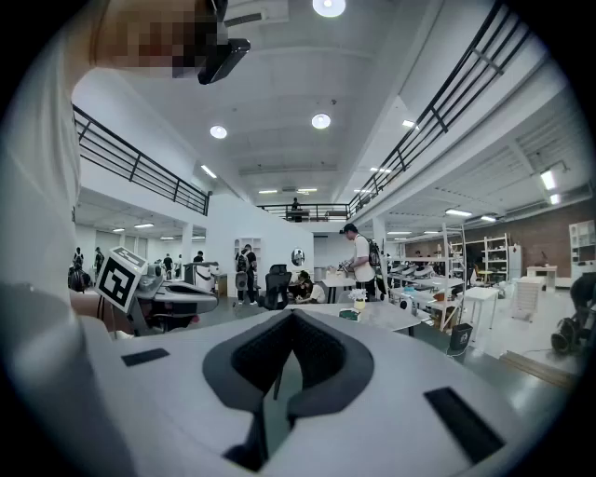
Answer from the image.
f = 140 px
**Depth-wise, how much farther is the spot at (272,259) than the pale desk near (397,320)? Roughly is fine.**
Seen from the camera, the spot at (272,259) lies further off than the pale desk near (397,320) by about 3.6 m.

**Depth-wise, how much farther is the spot at (321,274) than the spot at (281,267)? Roughly is fine.**
Seen from the camera, the spot at (321,274) lies further off than the spot at (281,267) by about 4.4 m.

**Depth-wise, how much farther is the spot at (319,260) than the spot at (222,271)? Roughly is fine.**
Seen from the camera, the spot at (319,260) lies further off than the spot at (222,271) by about 2.6 m.

**How far off is the spot at (290,143) from whoever took this picture? Roughly is fine.**
In this image, the depth of the spot at (290,143) is roughly 5.3 m.

